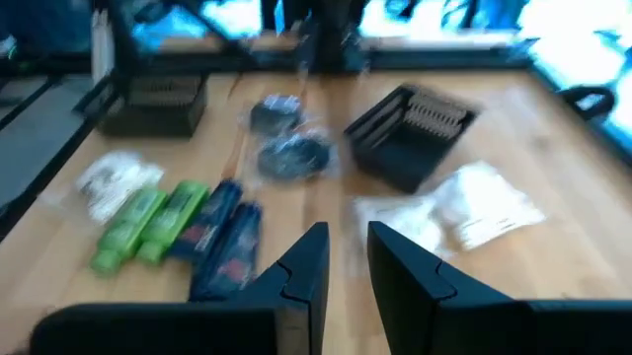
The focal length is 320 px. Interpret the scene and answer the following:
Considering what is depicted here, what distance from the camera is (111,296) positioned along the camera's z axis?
0.291 metres

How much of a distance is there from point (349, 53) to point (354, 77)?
0.044 meters

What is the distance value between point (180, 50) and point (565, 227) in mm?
667

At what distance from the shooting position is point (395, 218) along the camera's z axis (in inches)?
12.58

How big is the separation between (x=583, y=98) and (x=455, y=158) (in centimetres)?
25.4

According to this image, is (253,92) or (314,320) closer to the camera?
(314,320)

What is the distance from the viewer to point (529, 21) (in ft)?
9.220

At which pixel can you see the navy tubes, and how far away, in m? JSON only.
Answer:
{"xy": [226, 242], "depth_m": 0.295}

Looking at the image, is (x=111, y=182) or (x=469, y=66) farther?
(x=469, y=66)

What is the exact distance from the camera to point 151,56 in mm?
584

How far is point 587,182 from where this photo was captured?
1.273 ft

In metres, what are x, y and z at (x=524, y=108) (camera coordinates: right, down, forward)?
(0.317, -0.108, 0.499)

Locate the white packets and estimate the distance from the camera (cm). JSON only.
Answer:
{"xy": [464, 213], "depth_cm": 33.1}

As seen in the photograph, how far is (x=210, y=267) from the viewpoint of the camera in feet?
0.915

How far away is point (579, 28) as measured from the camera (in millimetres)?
2804

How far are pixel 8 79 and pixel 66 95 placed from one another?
0.142 metres

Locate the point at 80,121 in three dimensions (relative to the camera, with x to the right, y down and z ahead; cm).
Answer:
(-36.4, -8.4, 47.7)

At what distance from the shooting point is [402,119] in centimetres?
46.8
